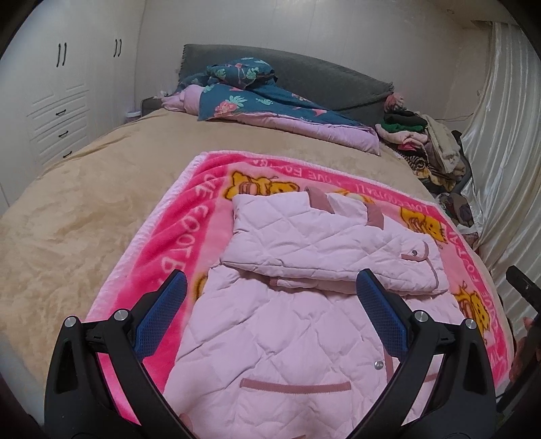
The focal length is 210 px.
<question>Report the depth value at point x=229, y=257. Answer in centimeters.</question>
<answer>31.8 cm</answer>
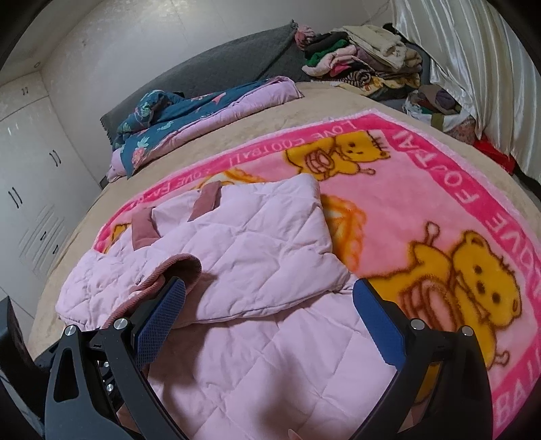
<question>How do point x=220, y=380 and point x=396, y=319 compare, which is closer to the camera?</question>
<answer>point x=396, y=319</answer>
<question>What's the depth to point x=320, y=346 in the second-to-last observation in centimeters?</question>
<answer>23.9 cm</answer>
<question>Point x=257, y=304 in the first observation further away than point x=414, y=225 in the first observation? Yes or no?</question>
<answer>no</answer>
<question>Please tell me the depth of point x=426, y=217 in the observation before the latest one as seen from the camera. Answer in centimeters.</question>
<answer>63.1 cm</answer>
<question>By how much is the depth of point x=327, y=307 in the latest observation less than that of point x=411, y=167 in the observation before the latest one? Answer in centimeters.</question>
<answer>127.6 cm</answer>
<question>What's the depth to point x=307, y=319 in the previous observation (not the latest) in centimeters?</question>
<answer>27.5 cm</answer>
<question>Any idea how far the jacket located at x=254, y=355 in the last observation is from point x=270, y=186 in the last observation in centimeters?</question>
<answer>23.5 cm</answer>
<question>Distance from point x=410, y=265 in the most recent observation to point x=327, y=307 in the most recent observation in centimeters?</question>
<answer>11.2 cm</answer>
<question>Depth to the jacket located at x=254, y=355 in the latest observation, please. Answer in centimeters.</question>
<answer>16.9 cm</answer>
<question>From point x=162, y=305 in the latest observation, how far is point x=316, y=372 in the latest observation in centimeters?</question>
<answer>13.7 cm</answer>
